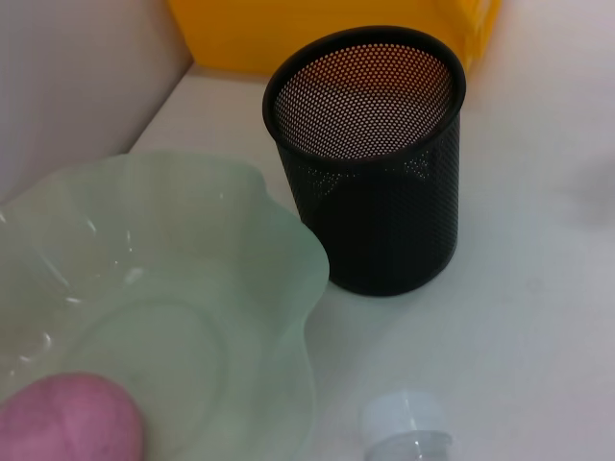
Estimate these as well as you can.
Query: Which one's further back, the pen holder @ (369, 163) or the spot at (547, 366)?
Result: the spot at (547, 366)
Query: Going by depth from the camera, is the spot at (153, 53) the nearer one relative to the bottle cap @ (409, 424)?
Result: no
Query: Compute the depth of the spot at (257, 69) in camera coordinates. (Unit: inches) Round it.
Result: 16in
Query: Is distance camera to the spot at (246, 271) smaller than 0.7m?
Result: yes
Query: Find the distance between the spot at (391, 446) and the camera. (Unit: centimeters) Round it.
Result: 25cm
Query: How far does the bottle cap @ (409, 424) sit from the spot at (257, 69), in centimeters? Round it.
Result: 27cm
